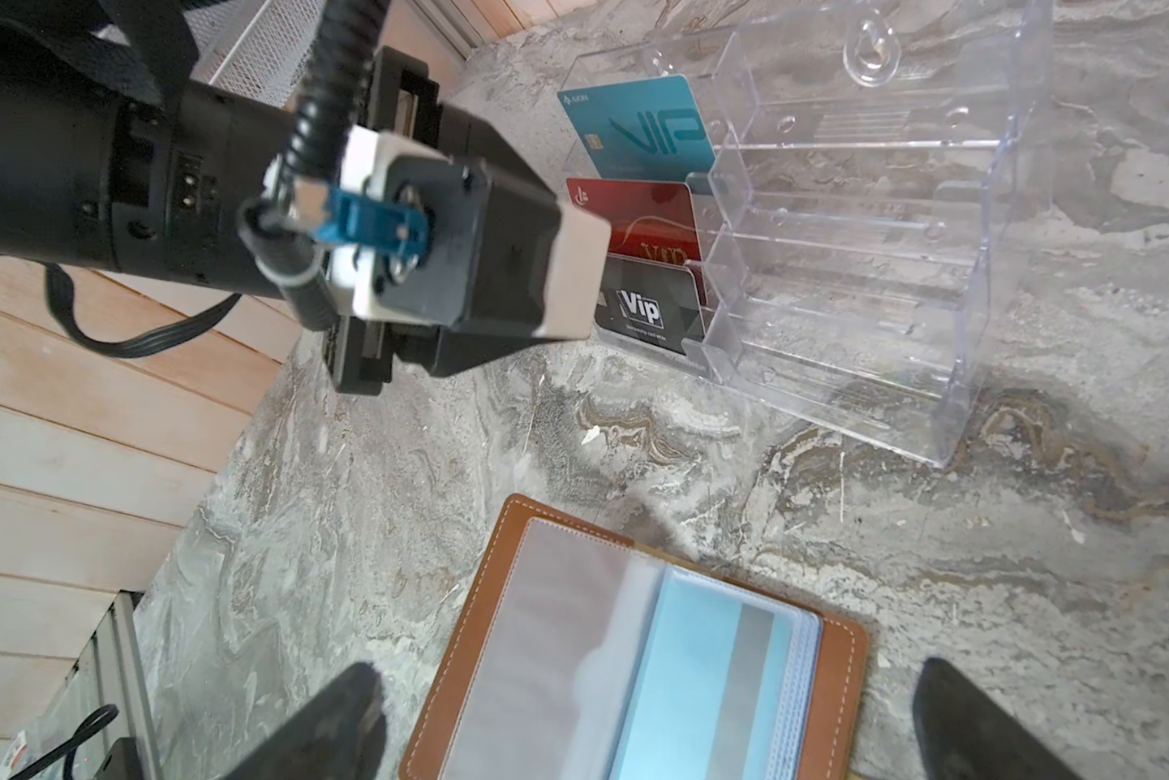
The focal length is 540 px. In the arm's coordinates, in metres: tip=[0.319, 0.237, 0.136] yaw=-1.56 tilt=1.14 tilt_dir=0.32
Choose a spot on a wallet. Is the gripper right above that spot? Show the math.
Wallet: at (838, 662)
Going straight down, the gripper lands at: (836, 720)
Error right in the image ≈ 0.003 m
Error up in the image ≈ 0.015 m
Image right, in the arm's axes = (cos(yaw), sin(yaw)) = (cos(-1.56), sin(-1.56)) = (0.011, -1.000)
Image up, in the arm's axes = (-sin(yaw), cos(yaw)) = (1.000, 0.011)
Move = error right × image right + error up × image up = 0.003 × (0.011, -1.000) + 0.015 × (1.000, 0.011) = (0.015, -0.003) m
New position = tip + move = (0.319, 0.237) + (0.015, -0.003) = (0.334, 0.234) m
Length of the move = √(0.015² + (-0.003)²) = 0.015 m
Lined up (within 0.02 m)? 0.015 < 0.02, so yes
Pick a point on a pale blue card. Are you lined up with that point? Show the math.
Pale blue card: at (704, 704)
Going straight down, the gripper lands at: (836, 720)
Error right in the image ≈ -0.046 m
Error up in the image ≈ 0.005 m
Image right, in the arm's axes = (cos(yaw), sin(yaw)) = (cos(-1.56), sin(-1.56)) = (0.011, -1.000)
Image up, in the arm's axes = (-sin(yaw), cos(yaw)) = (1.000, 0.011)
Move = error right × image right + error up × image up = -0.046 × (0.011, -1.000) + 0.005 × (1.000, 0.011) = (0.004, 0.046) m
New position = tip + move = (0.319, 0.237) + (0.004, 0.046) = (0.323, 0.283) m
Length of the move = √(0.004² + 0.046²) = 0.046 m
Lined up (within 0.02 m)? 0.046 ≥ 0.02, so no
